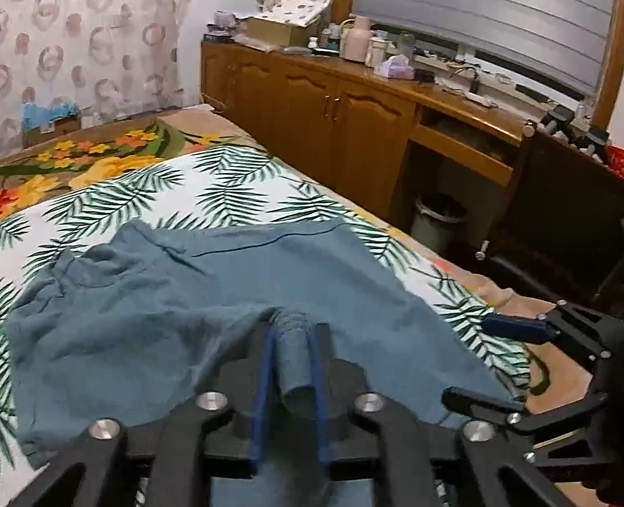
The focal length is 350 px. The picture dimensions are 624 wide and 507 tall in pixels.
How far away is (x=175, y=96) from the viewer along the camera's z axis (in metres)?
1.883

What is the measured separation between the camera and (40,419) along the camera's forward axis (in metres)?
0.157

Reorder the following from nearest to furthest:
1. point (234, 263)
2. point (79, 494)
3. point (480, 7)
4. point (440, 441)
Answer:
point (79, 494) < point (440, 441) < point (234, 263) < point (480, 7)

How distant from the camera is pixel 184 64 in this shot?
1.850 metres

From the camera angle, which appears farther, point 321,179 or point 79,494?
point 321,179

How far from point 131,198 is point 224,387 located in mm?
338

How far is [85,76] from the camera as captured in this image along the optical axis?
143.4 centimetres

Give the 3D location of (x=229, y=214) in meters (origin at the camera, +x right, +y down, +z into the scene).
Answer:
(-0.086, -0.041, 0.360)

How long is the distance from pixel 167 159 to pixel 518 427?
110.0 centimetres

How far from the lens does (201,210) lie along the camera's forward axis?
358mm

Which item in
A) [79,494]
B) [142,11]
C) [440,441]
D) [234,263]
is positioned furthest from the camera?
[142,11]

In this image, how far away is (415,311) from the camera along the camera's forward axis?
276 mm

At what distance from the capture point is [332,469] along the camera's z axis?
0.217 ft

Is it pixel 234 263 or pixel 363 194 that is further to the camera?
pixel 363 194

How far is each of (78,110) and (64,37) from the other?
0.432 metres

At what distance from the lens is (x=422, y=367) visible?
0.234m

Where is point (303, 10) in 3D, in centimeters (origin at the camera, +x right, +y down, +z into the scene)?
(-3.0, -130.0, 156.8)

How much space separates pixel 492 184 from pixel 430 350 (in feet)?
4.459

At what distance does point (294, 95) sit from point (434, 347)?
153.3 centimetres

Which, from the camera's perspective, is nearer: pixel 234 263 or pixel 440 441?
pixel 440 441

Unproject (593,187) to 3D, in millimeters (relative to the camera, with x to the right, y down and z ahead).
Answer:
(689, -155, 647)

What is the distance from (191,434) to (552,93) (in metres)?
1.665

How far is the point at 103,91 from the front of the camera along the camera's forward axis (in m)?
1.561
